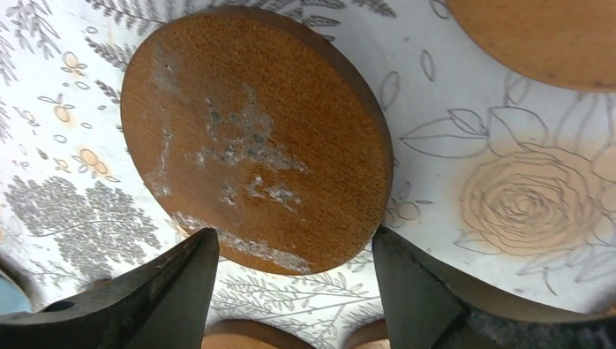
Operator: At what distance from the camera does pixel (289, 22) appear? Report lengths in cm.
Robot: ~12 cm
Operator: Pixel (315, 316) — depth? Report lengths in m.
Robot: ~0.20 m
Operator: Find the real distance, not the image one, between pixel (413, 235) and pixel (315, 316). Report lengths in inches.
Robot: ~3 in
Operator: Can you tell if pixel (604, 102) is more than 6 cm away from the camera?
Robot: Yes
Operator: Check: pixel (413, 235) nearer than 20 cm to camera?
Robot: Yes
